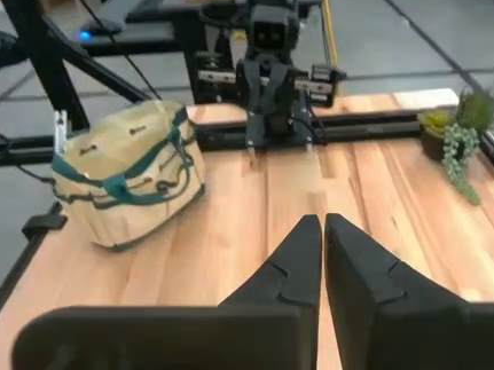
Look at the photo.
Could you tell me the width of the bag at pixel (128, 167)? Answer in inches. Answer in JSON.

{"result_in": 7.7}

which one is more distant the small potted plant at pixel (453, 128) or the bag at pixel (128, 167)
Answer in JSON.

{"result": "small potted plant"}

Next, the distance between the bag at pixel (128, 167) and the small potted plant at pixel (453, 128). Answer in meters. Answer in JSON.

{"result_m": 0.487}

